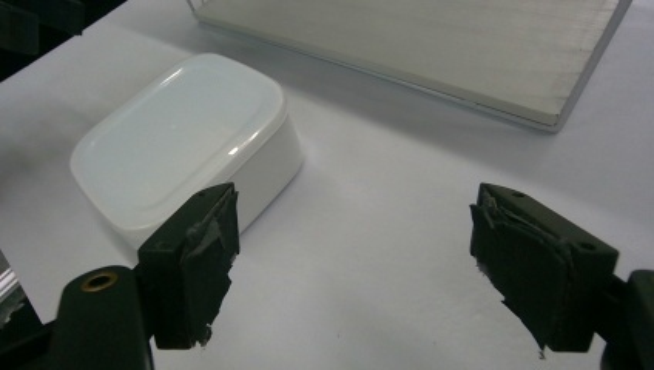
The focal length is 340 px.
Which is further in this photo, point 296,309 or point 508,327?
point 296,309

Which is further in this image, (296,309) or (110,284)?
(296,309)

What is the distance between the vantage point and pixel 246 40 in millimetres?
358

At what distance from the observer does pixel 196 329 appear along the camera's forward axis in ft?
0.229

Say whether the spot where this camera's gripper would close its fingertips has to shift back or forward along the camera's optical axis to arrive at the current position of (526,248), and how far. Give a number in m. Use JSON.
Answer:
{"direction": "back", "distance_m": 0.037}

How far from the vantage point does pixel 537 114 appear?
0.714 feet

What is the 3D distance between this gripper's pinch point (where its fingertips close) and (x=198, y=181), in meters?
0.105

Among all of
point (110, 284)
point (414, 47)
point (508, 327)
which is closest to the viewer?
point (110, 284)

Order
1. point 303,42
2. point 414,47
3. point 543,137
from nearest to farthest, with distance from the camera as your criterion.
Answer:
point 543,137 → point 414,47 → point 303,42

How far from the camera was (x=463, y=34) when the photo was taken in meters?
0.270

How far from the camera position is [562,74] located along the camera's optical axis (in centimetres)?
22.7

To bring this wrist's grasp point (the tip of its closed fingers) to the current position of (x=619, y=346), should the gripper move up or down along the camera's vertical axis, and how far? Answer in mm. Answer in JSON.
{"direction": "down", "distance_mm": 23}

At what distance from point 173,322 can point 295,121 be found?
0.737 ft

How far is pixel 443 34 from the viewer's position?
27.5cm

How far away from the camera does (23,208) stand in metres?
0.287

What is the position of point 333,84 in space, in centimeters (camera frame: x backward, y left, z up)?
(-29.2, -0.7, 8.8)

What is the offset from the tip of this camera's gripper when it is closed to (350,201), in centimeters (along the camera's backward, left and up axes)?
(-11.3, -0.8, -0.5)

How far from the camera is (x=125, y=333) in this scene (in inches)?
2.08

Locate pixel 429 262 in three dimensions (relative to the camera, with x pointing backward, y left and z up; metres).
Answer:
(-0.193, -0.059, -0.045)

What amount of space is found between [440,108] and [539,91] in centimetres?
6.4

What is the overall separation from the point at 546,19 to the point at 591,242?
26.8 cm

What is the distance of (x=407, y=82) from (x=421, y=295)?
16.5cm

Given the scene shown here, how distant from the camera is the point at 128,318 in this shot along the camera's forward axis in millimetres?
56

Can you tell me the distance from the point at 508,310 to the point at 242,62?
310mm

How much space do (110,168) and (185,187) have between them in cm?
5.7

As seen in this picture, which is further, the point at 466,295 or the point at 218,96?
the point at 218,96

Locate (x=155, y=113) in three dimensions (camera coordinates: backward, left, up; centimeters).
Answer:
(-21.9, 11.3, 4.7)
